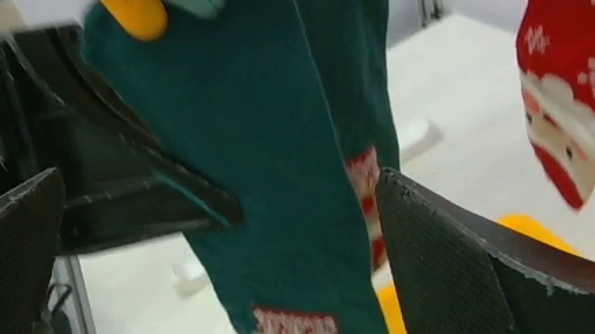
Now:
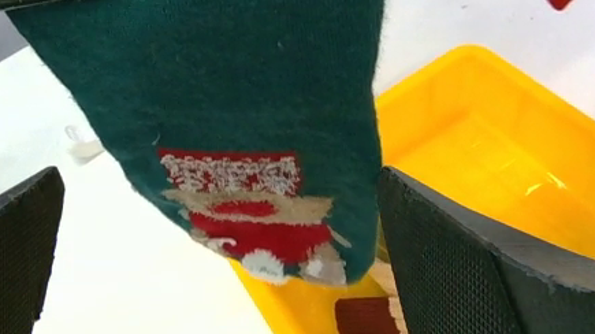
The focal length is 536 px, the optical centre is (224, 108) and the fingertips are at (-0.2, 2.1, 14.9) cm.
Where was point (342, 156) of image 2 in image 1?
[362, 318]
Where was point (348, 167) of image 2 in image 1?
[366, 326]
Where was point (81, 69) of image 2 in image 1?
[217, 261]
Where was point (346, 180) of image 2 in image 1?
out of view
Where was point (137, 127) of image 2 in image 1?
[242, 293]
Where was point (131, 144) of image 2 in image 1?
[237, 302]
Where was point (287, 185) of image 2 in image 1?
out of view
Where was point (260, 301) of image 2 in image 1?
out of view
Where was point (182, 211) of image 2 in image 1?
out of view
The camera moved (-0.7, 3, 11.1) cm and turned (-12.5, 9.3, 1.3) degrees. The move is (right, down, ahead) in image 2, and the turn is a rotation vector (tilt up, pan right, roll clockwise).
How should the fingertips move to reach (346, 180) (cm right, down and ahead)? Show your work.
Same point in image 1: out of view, so can't triangulate
Depth ≈ 14.9 cm
Right of the camera = (x - centre x) * depth / focal length = (346 - 224) * 14.9 / 536 = 3.4 cm
Down from the camera = (y - centre y) * depth / focal length = (180 - 108) * 14.9 / 536 = 2.0 cm
From the fingertips = (right, down, depth) - fingertips = (3.4, 2.0, 14.9) - (-0.2, 2.1, 14.9) = (3.6, -0.1, 0.0) cm
Between the fingers? maybe
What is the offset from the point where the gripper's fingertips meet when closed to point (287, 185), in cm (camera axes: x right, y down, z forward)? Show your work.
Same point in image 1: out of view, so can't triangulate
Depth ≈ 15.5 cm
Right of the camera = (x - centre x) * depth / focal length = (287 - 224) * 15.5 / 536 = 1.8 cm
Down from the camera = (y - centre y) * depth / focal length = (185 - 108) * 15.5 / 536 = 2.2 cm
From the fingertips = (right, down, depth) - fingertips = (1.8, 2.2, 15.5) - (-0.2, 2.1, 14.9) = (2.0, 0.1, 0.6) cm
Between the fingers? maybe
